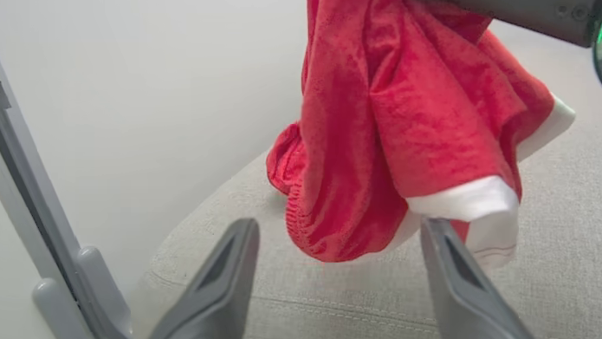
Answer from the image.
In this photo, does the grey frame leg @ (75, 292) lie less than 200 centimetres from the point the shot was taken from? Yes.
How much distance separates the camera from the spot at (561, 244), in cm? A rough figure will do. 30 centimetres.
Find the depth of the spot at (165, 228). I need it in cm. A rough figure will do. 84 centimetres.
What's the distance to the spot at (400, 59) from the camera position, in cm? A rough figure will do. 17 centimetres.
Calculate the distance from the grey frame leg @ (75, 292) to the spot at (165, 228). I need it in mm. 203 millimetres.
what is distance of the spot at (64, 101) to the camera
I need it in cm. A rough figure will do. 65 centimetres.
